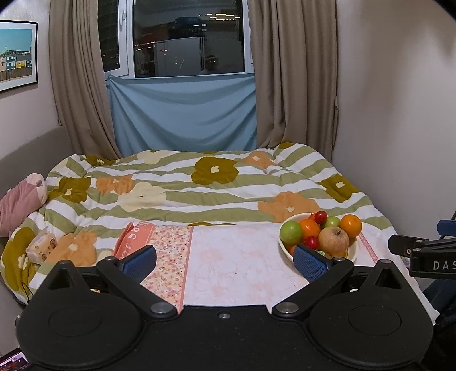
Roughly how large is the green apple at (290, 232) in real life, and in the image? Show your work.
True size ≈ 5.3 cm
Edges: (290, 220), (290, 245)
Apparent size = 245 - 220 = 25 px
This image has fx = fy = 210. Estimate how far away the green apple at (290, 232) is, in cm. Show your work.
Depth = focal length · true size / apparent size = 210 · 5.3 / 25 = 44.5 cm
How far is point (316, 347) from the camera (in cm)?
4.3
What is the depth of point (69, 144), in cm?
132.7
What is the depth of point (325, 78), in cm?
125.6
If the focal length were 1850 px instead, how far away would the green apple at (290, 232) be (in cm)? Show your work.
Depth = focal length · true size / apparent size = 1850 · 5.3 / 25 = 392.2 cm
